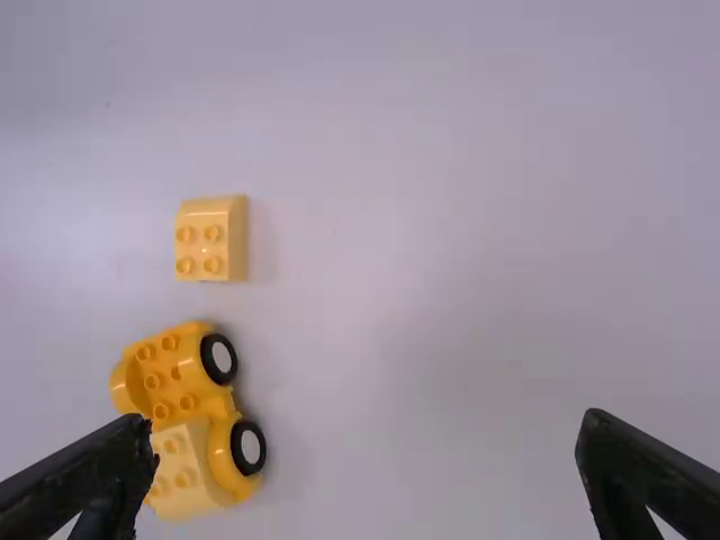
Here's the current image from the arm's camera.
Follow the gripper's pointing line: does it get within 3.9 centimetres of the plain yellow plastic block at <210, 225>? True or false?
false
